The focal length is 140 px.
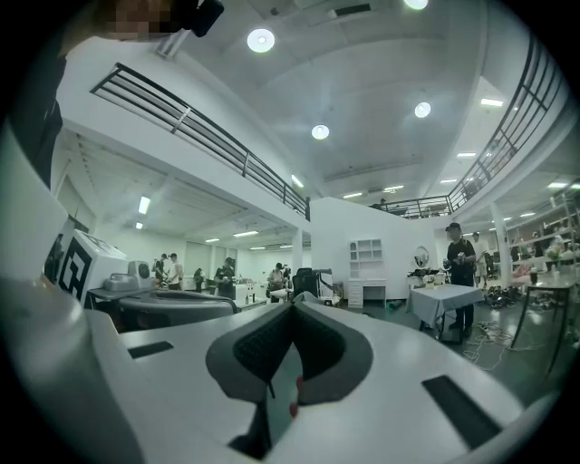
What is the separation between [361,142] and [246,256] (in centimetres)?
769.3

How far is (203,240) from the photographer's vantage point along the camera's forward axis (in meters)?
5.596

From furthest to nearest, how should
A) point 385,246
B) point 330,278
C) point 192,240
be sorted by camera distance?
point 192,240
point 385,246
point 330,278

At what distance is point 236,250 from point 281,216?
422.8cm

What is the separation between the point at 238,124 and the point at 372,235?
556.6 cm

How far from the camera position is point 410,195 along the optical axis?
7.352m

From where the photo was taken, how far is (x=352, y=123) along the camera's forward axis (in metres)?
4.231

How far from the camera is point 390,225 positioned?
12.743ft

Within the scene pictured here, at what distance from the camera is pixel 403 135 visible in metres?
4.113

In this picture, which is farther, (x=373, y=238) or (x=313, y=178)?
(x=313, y=178)

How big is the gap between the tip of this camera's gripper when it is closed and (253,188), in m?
2.881

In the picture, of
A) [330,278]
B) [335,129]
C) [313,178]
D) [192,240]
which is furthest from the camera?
[313,178]

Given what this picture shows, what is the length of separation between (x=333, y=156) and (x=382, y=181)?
3935mm

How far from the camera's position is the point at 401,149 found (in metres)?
4.829

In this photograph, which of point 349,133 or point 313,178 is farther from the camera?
point 313,178

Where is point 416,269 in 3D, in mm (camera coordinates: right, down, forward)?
(3591, 1046, 3088)

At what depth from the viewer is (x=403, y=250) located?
139.44 inches

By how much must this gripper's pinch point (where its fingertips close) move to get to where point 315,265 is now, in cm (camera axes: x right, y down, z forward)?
(84.2, 110.5, 464.7)

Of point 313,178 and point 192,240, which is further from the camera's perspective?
point 313,178

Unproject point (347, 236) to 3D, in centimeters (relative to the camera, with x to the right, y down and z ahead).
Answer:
(186.6, 8.8, 443.9)

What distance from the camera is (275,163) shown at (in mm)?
5188

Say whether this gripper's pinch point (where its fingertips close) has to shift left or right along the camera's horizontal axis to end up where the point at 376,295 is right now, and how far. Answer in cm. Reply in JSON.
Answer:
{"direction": "right", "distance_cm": 262.6}

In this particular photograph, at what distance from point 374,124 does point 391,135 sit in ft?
3.267

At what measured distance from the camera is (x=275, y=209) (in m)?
3.324

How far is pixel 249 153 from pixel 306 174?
14.934 ft

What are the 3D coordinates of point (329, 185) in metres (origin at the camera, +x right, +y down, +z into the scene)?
(2.395, -3.118, 8.408)

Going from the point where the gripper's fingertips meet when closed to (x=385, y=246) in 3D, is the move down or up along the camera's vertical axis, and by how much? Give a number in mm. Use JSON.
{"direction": "down", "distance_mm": 341}
